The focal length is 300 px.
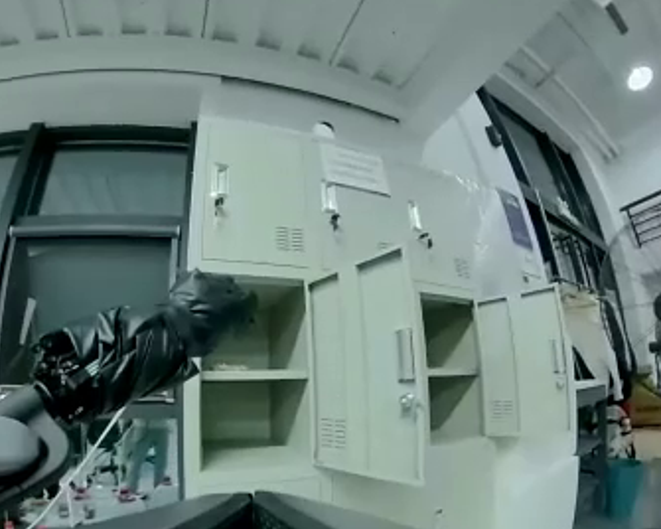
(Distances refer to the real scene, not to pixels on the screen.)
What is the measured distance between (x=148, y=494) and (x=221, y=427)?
0.807 m

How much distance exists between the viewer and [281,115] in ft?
4.771

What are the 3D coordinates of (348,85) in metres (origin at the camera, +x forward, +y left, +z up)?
(1.653, -0.129, 0.986)

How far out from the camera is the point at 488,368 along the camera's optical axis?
838 mm

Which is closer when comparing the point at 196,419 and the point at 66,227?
the point at 196,419

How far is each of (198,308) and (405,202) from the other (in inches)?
32.68

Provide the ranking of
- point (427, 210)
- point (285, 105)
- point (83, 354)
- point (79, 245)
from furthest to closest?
point (285, 105)
point (79, 245)
point (427, 210)
point (83, 354)

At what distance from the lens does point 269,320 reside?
987 mm

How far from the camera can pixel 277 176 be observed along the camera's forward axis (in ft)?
2.546

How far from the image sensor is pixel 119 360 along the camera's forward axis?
14.9 centimetres

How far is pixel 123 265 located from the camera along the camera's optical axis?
3.896ft

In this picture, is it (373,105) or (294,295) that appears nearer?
(294,295)

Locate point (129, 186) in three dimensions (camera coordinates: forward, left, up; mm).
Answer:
(1371, 1015, 467)

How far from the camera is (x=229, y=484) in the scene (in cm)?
43.6

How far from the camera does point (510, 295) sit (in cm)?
86.8

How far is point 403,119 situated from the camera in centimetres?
177.6

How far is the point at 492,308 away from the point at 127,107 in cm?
186.2

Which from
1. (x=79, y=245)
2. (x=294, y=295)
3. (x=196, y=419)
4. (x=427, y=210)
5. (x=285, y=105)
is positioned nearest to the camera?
(x=196, y=419)

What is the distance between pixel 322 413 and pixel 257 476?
190mm

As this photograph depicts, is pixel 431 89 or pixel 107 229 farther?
pixel 431 89

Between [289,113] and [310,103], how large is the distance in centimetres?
17.2

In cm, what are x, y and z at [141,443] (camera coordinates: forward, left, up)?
(104.9, 88.5, -82.7)

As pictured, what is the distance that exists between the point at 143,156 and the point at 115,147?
0.184m
